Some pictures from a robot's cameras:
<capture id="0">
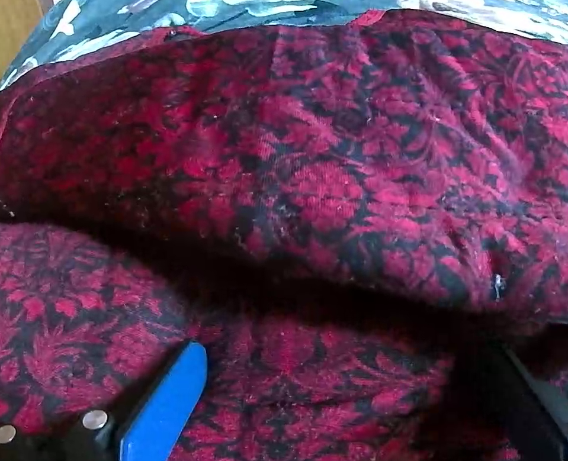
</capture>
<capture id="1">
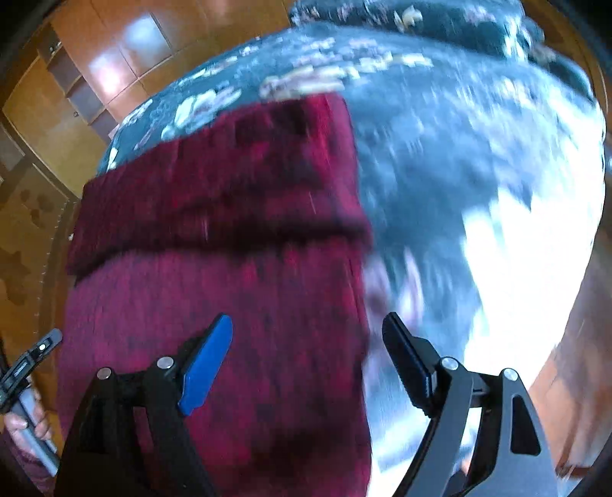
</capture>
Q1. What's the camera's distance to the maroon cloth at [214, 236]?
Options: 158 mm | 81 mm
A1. 158 mm

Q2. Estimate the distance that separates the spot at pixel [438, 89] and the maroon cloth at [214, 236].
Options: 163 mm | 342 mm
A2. 342 mm

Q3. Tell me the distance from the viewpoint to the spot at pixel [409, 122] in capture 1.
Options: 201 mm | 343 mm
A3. 201 mm

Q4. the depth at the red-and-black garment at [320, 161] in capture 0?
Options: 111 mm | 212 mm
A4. 111 mm

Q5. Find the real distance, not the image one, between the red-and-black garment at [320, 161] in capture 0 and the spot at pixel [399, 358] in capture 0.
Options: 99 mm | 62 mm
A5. 62 mm

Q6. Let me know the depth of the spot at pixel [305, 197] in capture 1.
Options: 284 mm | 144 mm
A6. 144 mm

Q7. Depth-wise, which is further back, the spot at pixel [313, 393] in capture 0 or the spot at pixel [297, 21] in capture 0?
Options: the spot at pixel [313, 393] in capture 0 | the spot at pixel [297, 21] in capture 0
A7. the spot at pixel [297, 21] in capture 0

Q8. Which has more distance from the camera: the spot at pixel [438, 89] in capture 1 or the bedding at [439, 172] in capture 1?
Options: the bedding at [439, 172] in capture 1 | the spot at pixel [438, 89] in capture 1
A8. the spot at pixel [438, 89] in capture 1

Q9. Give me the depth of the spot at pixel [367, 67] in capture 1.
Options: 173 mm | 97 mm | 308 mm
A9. 308 mm

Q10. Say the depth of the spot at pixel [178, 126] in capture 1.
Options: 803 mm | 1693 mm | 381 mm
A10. 381 mm

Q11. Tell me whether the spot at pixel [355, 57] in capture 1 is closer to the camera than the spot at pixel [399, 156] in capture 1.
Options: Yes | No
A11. No

